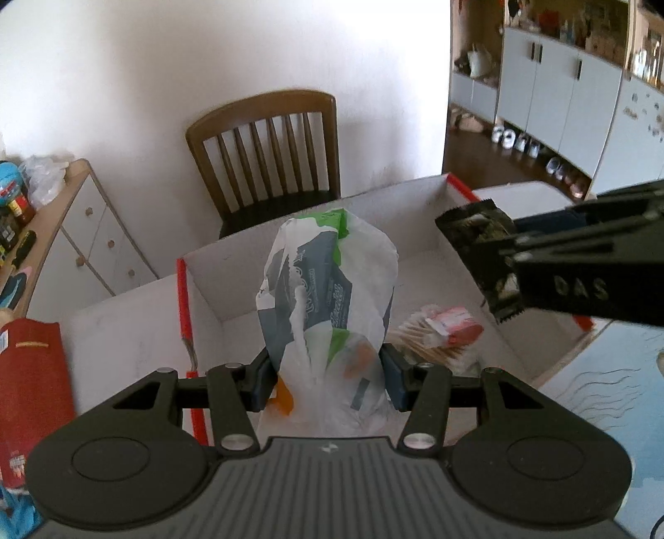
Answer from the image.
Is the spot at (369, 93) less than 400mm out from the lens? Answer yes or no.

No

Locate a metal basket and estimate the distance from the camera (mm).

I can't tell, because I don't see any metal basket.

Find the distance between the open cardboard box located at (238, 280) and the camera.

Close to 293mm.

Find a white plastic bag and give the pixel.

(328, 298)

